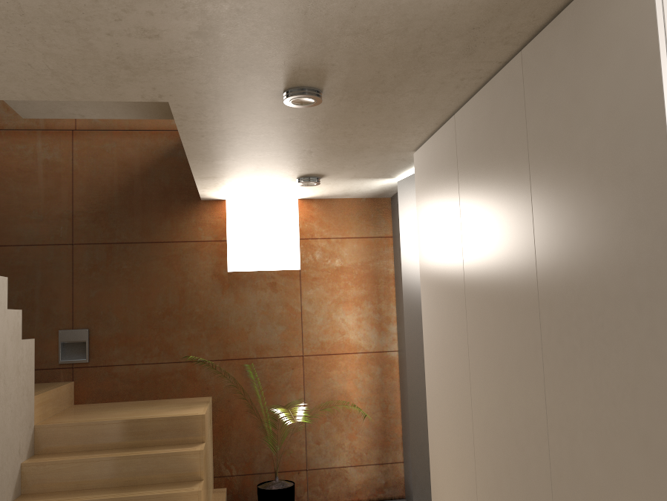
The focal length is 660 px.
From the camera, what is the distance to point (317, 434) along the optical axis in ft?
17.7

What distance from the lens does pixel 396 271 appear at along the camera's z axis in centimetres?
553

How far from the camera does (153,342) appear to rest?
17.4 feet

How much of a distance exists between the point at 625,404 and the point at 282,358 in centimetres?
379

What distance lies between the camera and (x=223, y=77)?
2.72 meters

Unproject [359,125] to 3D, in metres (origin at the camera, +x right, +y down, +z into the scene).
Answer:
(0.14, -0.66, 3.47)

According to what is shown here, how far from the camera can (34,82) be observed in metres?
2.69

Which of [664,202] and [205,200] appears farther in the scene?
[205,200]

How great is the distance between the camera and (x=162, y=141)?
5461 mm

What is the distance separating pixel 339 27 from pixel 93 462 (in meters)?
3.02

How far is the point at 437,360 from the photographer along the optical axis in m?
3.68

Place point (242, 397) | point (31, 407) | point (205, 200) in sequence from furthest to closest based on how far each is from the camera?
point (205, 200) > point (242, 397) > point (31, 407)

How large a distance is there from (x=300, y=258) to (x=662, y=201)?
4.01 m

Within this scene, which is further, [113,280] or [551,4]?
[113,280]

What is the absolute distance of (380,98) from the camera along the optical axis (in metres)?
3.05

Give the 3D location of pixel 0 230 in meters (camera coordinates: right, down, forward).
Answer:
(-2.61, -0.16, 5.22)

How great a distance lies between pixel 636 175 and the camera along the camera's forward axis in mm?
1790

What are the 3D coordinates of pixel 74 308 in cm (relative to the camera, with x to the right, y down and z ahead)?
(-204, 46, 523)

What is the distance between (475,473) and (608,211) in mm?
1665

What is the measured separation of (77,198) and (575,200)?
169 inches

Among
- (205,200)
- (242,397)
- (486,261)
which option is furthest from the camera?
(205,200)

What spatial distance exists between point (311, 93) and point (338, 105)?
10.5 inches

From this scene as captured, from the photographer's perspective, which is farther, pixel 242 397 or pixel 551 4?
pixel 242 397
